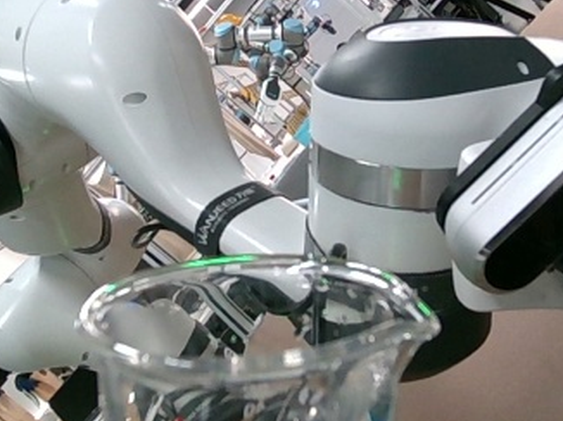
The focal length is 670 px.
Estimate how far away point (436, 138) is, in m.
0.278
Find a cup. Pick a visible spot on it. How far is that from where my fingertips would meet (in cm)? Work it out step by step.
Where the fingertips would meet: pixel (279, 402), depth ≈ 16.4 cm
Cup: pixel (253, 368), depth ≈ 10.8 cm
Ahead = object depth - fingertip depth = 10.8 - 16.4 = -5.6 cm
Right of the fingertips ≈ -0.1 cm
Down from the fingertips ≈ -2.6 cm
Total distance = √(ahead² + right² + down²) = √((-5.6)² + (-0.1)² + (-2.6)²) = 6.2 cm
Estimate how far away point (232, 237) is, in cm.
40.4
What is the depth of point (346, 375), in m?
0.109
